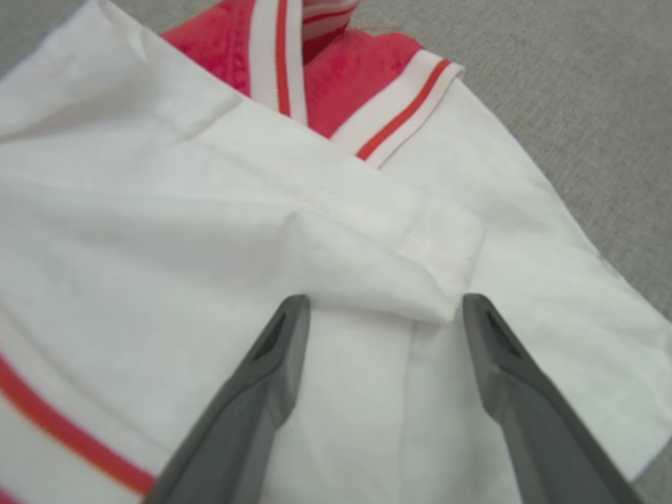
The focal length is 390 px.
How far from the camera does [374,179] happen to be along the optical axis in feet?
0.381

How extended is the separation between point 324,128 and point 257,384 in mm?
79

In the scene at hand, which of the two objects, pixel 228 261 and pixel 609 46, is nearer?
pixel 228 261

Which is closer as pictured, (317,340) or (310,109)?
(317,340)

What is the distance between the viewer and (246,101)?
0.380ft

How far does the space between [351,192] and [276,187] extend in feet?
0.069

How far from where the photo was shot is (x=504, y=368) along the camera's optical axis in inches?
2.89

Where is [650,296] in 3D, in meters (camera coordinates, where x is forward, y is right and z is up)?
(0.109, 0.102, -0.014)

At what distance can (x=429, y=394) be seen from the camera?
9.6 cm

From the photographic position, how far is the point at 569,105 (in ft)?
0.477

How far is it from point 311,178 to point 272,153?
0.012 metres

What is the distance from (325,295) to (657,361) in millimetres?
99

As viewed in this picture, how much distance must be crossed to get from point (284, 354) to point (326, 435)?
0.087ft

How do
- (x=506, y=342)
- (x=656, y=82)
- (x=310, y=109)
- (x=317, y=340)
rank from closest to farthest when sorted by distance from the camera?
(x=506, y=342), (x=317, y=340), (x=310, y=109), (x=656, y=82)

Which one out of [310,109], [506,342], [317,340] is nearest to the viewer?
[506,342]

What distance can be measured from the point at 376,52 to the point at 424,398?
0.113 metres

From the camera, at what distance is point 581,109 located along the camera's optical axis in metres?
0.145

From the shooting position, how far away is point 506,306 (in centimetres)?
10.7

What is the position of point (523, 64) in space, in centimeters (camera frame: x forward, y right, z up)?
(15.6, 7.9, 7.9)

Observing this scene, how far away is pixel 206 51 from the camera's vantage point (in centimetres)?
12.1

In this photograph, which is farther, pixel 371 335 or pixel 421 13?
pixel 421 13

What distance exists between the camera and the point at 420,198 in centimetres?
11.6

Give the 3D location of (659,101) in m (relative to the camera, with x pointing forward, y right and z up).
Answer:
(0.151, 0.142, 0.068)
